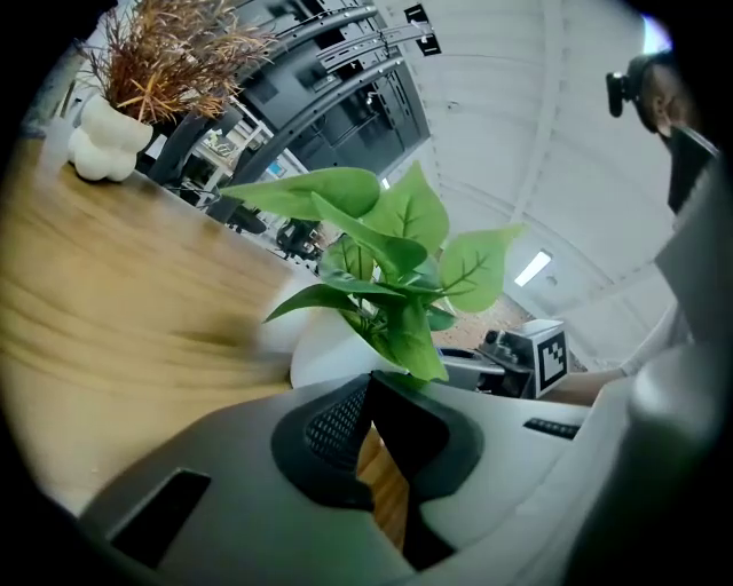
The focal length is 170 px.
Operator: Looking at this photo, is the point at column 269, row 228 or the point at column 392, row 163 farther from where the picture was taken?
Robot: The point at column 269, row 228.
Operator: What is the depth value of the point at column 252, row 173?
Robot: 0.35 metres.
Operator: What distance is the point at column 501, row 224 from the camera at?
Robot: 2.28 metres.
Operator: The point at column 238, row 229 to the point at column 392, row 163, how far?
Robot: 1.65 metres.
